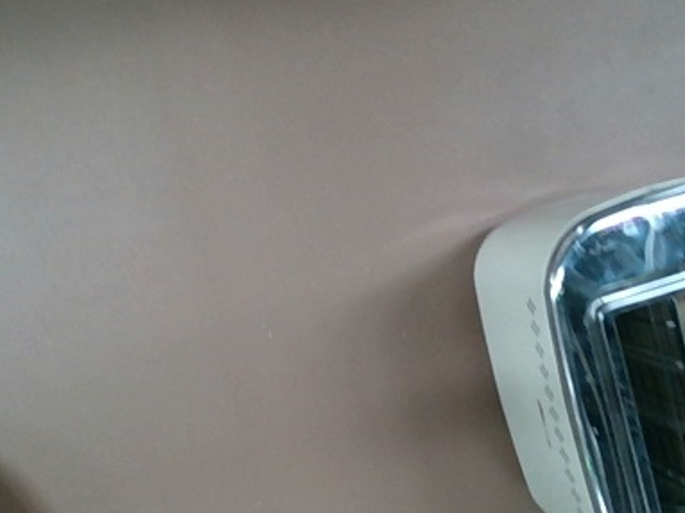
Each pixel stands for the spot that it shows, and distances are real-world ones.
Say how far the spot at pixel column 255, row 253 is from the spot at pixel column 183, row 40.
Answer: approx 16.8cm
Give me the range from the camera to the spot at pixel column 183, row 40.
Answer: 53.3cm from the camera.
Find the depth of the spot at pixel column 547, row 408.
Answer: It's roughly 41.6cm from the lens.
